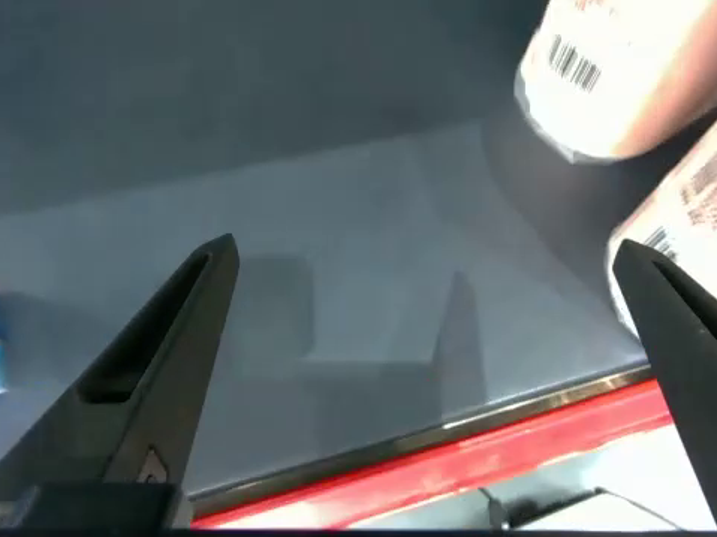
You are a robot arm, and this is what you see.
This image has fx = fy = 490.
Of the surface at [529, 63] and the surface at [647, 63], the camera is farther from the surface at [529, 63].
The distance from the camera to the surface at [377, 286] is 22.5 cm.
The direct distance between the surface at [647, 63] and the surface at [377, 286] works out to 14.0 cm.
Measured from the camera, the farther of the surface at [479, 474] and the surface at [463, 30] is the surface at [463, 30].
